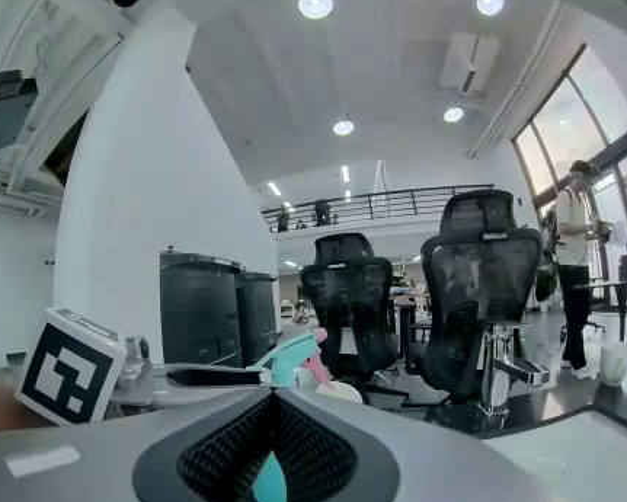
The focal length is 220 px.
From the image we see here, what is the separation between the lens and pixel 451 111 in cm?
462.9

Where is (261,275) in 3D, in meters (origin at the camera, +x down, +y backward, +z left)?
(0.204, -1.800, 0.439)

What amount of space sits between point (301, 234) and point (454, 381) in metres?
5.46

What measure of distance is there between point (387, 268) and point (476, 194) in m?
0.51

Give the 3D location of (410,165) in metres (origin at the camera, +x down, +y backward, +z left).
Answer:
(-2.533, -6.217, -2.868)

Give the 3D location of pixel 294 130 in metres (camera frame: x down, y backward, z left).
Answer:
(-3.251, -5.625, 0.435)

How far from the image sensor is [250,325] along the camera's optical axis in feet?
4.83

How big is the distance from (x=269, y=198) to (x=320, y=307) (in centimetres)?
660.0

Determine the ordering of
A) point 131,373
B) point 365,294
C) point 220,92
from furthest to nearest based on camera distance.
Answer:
point 220,92, point 365,294, point 131,373

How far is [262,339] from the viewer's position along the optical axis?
1609 mm

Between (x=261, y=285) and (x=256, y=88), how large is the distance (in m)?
4.97

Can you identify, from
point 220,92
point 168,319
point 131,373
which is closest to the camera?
point 131,373

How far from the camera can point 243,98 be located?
469.2 cm

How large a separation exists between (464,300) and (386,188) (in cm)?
633.8

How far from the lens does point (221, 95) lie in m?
4.53

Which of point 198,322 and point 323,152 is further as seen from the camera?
point 323,152

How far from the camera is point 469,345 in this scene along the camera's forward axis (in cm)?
78.5

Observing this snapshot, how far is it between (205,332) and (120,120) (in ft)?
3.10

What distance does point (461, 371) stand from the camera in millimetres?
747

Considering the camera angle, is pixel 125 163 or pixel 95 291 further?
pixel 125 163

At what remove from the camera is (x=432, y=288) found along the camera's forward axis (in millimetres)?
818

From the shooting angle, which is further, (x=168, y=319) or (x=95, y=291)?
(x=168, y=319)

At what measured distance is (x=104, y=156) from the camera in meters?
0.44
